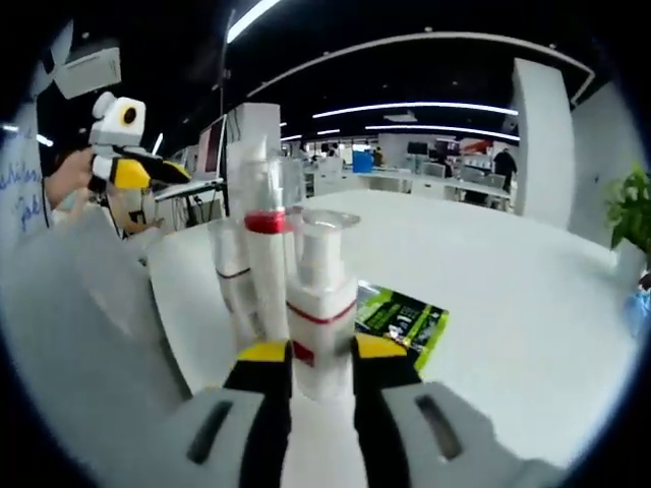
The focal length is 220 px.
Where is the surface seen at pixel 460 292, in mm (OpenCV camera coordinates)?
(188, 68, 244)

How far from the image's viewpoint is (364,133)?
5.21 meters

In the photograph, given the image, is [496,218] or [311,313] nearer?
[311,313]

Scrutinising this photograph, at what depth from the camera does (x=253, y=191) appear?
0.496 feet

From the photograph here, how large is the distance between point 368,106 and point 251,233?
17.569 feet

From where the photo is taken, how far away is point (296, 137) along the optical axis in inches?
214.61

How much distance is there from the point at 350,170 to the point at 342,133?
2.88 meters

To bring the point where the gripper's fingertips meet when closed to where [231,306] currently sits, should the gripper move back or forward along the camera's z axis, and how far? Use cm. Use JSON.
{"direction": "forward", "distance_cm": 3.5}

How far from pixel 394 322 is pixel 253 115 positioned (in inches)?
191.58

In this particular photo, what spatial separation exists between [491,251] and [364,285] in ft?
1.06

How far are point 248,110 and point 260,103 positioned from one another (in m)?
0.35

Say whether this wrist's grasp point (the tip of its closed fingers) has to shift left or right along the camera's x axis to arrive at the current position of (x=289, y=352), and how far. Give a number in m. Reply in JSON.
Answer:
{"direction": "left", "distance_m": 0.028}

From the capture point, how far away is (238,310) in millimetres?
165

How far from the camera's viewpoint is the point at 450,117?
403.8cm

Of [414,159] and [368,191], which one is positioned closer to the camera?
[368,191]

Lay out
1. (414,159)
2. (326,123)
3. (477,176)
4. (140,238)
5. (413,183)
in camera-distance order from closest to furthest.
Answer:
1. (140,238)
2. (413,183)
3. (477,176)
4. (414,159)
5. (326,123)

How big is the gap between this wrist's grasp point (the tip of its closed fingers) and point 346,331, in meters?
0.03

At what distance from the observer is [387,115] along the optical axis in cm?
469.7

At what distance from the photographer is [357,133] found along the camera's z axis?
5.24 metres

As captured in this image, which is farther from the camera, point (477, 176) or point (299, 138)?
point (299, 138)

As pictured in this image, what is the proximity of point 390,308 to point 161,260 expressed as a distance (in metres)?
0.45

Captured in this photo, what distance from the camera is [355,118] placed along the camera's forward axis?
496.7cm

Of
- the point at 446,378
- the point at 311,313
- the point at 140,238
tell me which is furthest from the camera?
the point at 140,238

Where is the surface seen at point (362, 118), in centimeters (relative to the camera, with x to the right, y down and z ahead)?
(105.0, -334.1, 497.1)

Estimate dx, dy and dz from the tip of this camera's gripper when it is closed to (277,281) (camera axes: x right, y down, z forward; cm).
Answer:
(-4.3, -2.9, 1.6)

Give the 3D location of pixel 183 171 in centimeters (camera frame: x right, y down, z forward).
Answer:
(-15.7, -8.0, 19.3)

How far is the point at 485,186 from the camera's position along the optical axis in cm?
229.5
